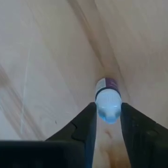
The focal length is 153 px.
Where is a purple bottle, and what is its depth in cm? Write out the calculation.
Pixel: (108, 97)
Opposite edges: (95, 99), (121, 101)
Size in the image = sqrt((121 - 95)^2 + (101 - 99)^2) = 26 px
Actual size ≈ 1.7 cm
Depth = focal length * actual size / size in the image = 153 * 1.7 / 26 = 10.0 cm
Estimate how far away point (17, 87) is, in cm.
13.6
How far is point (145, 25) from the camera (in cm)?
11.2
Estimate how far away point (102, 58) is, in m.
0.12
